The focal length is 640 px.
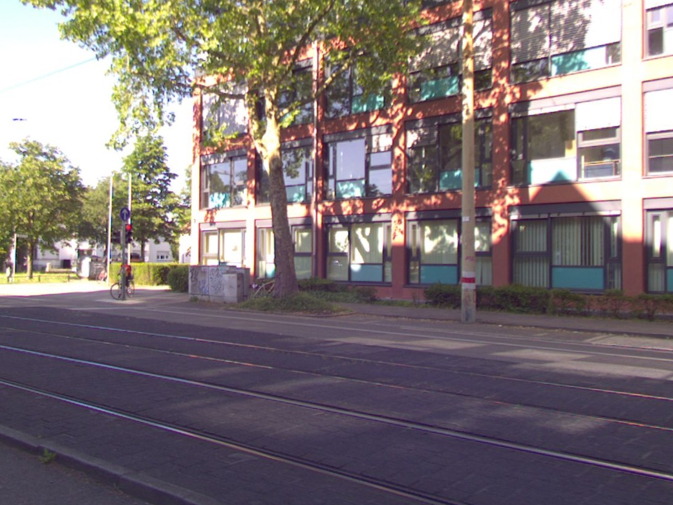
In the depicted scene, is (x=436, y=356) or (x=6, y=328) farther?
(x=6, y=328)

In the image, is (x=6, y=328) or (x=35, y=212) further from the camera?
(x=35, y=212)

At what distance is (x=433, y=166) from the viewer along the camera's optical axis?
23.4m

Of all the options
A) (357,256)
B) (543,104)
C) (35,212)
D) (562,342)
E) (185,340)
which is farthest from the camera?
(35,212)

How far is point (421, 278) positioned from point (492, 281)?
2.72 metres

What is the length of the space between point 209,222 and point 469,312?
617 inches

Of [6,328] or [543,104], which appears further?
[543,104]

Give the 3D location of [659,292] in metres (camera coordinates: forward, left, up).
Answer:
(19.41, -8.76, -1.07)

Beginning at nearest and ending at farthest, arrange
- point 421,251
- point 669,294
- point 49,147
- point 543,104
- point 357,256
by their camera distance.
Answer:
1. point 669,294
2. point 543,104
3. point 421,251
4. point 357,256
5. point 49,147

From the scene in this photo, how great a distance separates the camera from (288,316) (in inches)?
771

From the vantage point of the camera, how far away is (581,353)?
12.5 meters

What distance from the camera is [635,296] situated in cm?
1944

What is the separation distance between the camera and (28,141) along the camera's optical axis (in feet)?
128

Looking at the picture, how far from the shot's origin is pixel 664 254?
19.3m

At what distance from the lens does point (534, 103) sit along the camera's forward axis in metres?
21.2

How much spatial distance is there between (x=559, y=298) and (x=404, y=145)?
738 centimetres

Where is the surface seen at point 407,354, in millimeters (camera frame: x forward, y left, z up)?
(10291, -1063, -1535)

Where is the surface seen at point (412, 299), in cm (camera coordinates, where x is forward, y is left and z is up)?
(2353, -260, -160)

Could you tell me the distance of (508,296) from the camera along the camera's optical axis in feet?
65.2

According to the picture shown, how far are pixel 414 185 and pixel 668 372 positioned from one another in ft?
50.5

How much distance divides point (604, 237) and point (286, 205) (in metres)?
9.47

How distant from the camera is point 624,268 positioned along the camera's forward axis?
19.6m

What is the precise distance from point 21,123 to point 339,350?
47.4 feet
